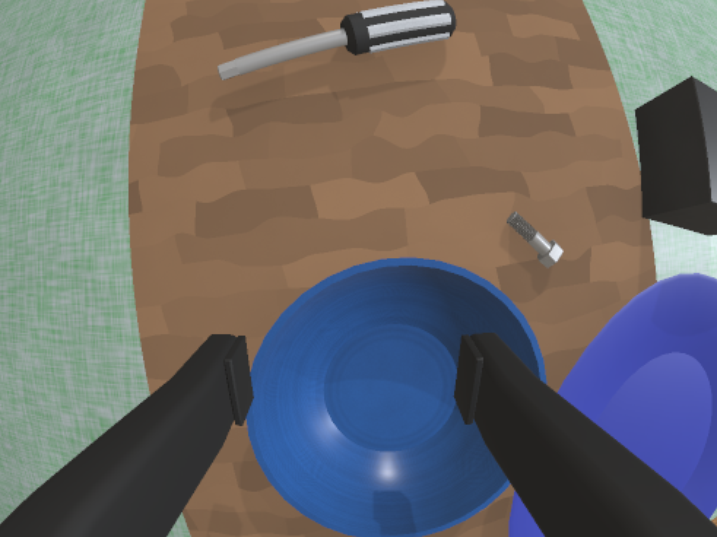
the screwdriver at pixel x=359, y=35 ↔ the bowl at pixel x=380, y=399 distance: 179 millimeters
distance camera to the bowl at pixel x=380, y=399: 178 millimeters
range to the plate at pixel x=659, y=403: 185 millimeters
